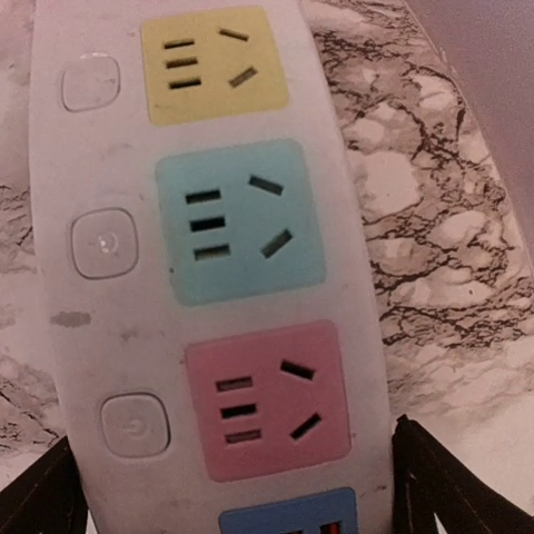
In the wrist camera image, what side-to-side and up-down translation aligns the tool tip with the white power strip? No need to be exact.
left 0 inches, then up 2 inches
